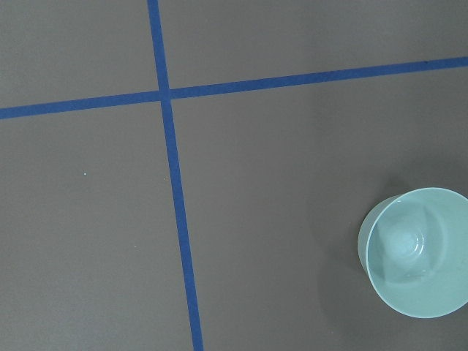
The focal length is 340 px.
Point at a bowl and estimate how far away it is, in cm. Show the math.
Location: (417, 252)
Edge pixels: (412, 191), (412, 316)
Apparent size = 316 − 191 = 125 px
Real size ≈ 11.9 cm
Distance = focal length × real size / apparent size = 340 × 11.9 / 125 = 32.4 cm
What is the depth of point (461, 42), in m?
0.345
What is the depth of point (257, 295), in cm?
34.5
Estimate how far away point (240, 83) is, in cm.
33.5
